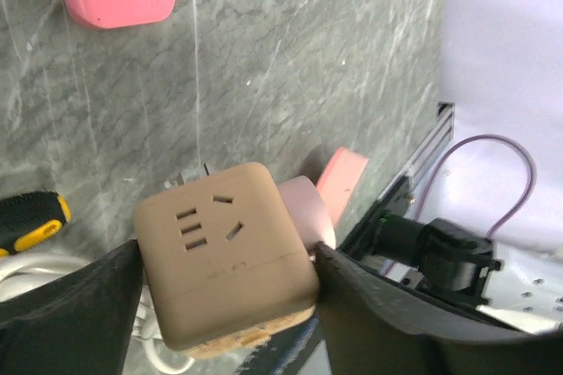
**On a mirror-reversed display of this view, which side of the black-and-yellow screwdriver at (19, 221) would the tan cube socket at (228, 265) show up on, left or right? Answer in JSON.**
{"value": "left"}

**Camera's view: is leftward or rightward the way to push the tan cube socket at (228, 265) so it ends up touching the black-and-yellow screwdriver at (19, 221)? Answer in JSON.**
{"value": "leftward"}

